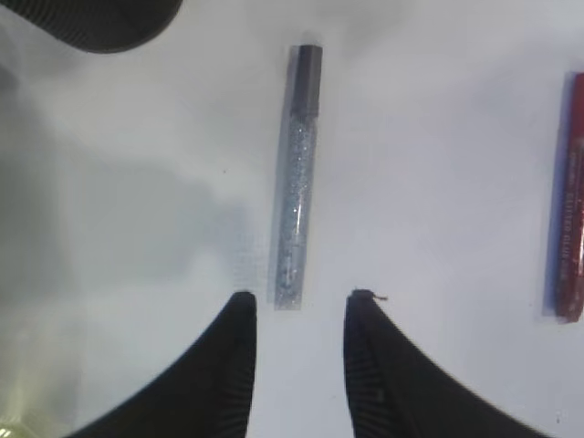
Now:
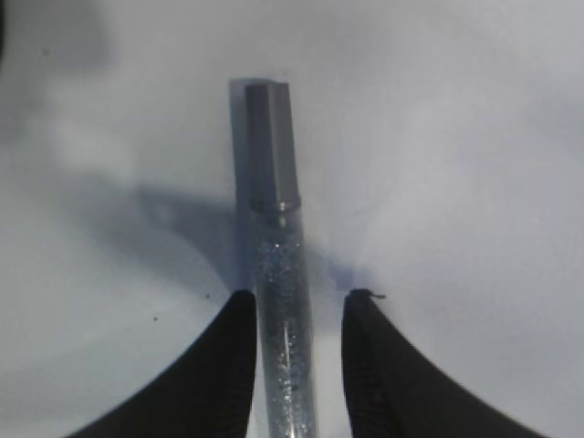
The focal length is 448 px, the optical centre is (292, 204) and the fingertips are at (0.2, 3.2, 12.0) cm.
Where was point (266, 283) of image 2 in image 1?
[293, 153]
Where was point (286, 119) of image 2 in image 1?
[318, 66]
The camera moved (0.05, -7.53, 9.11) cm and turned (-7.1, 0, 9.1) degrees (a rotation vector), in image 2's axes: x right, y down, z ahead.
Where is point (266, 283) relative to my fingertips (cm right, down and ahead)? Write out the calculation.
In image 1: (293, 153)
Lens distortion: small
Corrected for the turn = (293, 153) rotated by (7.1, 0, -9.1) degrees = (280, 96)
Parallax in y = 96 - 283 = -187 px
Pixels from centre = 96 - 204 = -108 px
Depth = (focal length * move down - pixels from centre * move ahead) / parallax = (448 * (-7.53) - (-108) * 9.11) / (-187) = (-3373.44 - (-983.88)) / (-187) = -2389.56 / (-187) = 12.8 cm
Right of the camera = (x - centre x) * depth / focal length = (266 - 292) * 12.8 / 448 = -0.7 cm
Down from the camera = (y - centre y) * depth / focal length = (283 - 204) * 12.8 / 448 = 2.3 cm
Offset = (right, down, depth) - fingertips = (-0.7, 2.3, 12.8) - (0.2, 3.2, 12.0) = (-0.9, -0.9, 0.8) cm
If I closed now, would that point be between the fingertips? maybe
